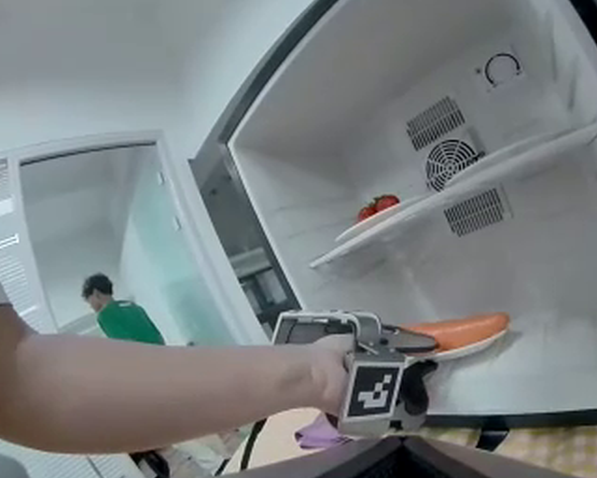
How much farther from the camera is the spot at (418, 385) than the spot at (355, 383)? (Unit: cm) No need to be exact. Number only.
5
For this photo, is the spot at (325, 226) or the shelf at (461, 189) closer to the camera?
shelf at (461, 189)
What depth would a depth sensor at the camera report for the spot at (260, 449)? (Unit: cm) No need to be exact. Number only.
48
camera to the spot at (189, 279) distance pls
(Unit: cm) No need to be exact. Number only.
175
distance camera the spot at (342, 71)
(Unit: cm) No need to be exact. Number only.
30
